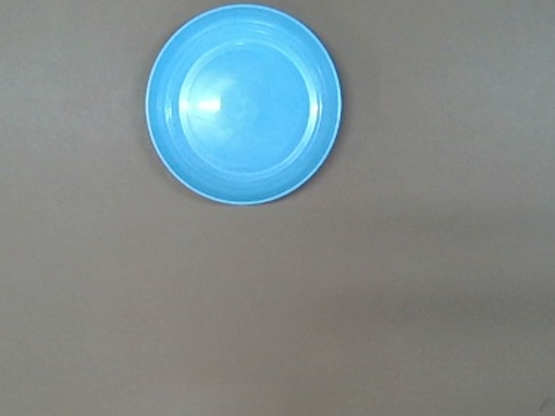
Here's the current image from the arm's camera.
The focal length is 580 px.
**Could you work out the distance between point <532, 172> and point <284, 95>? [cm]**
Approx. 27.5 cm.

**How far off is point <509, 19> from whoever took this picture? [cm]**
Approx. 61.3 cm.

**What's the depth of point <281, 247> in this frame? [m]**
Approx. 0.629 m.

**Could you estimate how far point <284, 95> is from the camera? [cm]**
Approx. 60.7 cm.

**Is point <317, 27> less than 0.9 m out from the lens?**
Yes.

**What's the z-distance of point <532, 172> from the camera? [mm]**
Approx. 630 mm.

